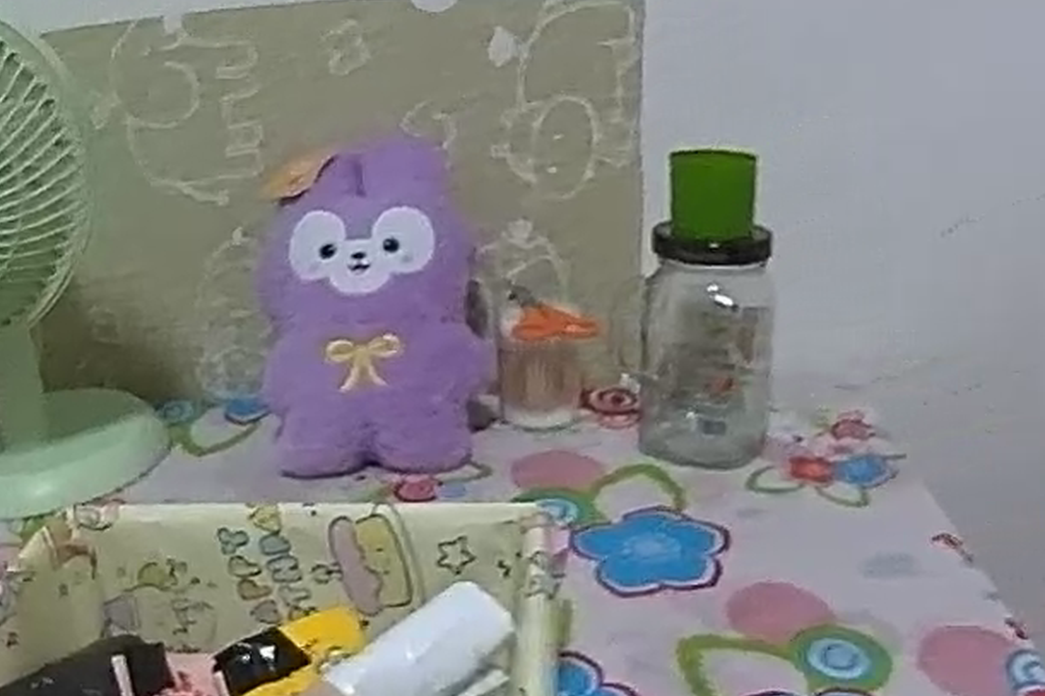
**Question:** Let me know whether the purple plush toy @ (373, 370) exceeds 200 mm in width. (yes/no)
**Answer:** No

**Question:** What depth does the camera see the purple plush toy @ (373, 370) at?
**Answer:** The camera is 24.3 in from the purple plush toy @ (373, 370).

